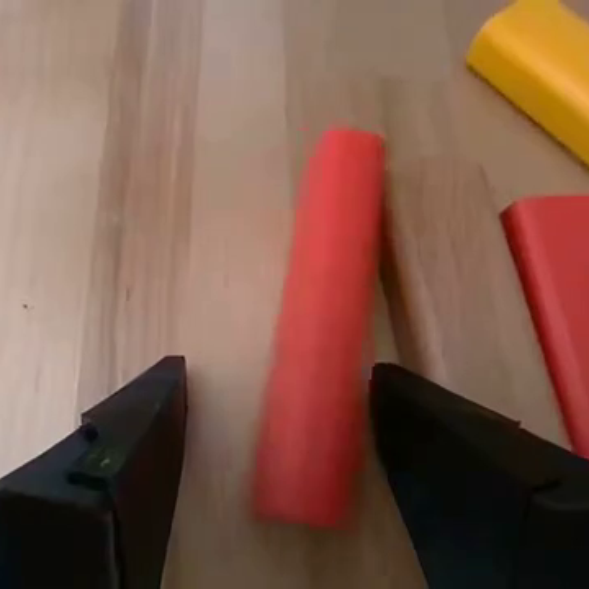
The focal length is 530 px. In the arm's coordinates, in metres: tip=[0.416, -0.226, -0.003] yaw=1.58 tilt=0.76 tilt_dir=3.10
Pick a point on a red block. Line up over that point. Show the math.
Red block: at (321, 328)
Spot straight below the gripper: (284, 392)
Offset right in the picture ≈ 0.006 m
Offset up in the picture ≈ 0.010 m
Picture right, in the arm's axes = (cos(yaw), sin(yaw)) = (cos(1.58), sin(1.58)) = (-0.009, 1.000)
Picture up, in the arm's axes = (-sin(yaw), cos(yaw)) = (-1.000, -0.009)
Move = offset right × picture right + offset up × picture up = 0.006 × (-0.009, 1.000) + 0.010 × (-1.000, -0.009) = (-0.010, 0.006) m
Target = tip + move = (0.416, -0.226) + (-0.010, 0.006) = (0.406, -0.220) m
Distance to move = √((-0.010)² + 0.006²) = 0.012 m
Lined up before moving (within 0.02 m)? 0.012 < 0.02, so yes
